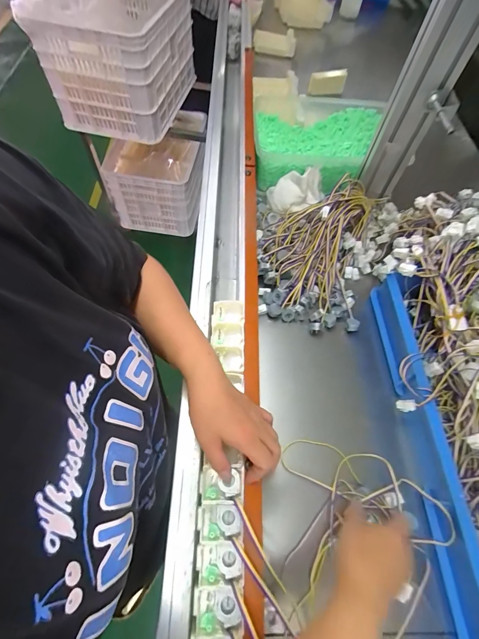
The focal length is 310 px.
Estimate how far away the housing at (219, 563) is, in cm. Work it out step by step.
Opposite edges: (196, 563), (242, 563)
Real size ≈ 4.7 cm
Size in the image = 242 - 196 = 46 px
Distance from the camera = focal length × real size / size in the image = 310 × 4.7 / 46 = 31.7 cm
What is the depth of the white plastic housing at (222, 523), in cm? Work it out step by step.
Opposite edges: (197, 522), (241, 522)
Real size ≈ 4.7 cm
Size in the image = 241 - 197 = 44 px
Distance from the camera = focal length × real size / size in the image = 310 × 4.7 / 44 = 33.1 cm
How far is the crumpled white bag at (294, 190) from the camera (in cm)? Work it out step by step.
Opposite edges: (266, 196), (320, 185)
Real size ≈ 12.0 cm
Size in the image = √((320 - 266)² + (196 - 185)²) = 55 px
Distance from the camera = focal length × real size / size in the image = 310 × 12.0 / 55 = 67.6 cm
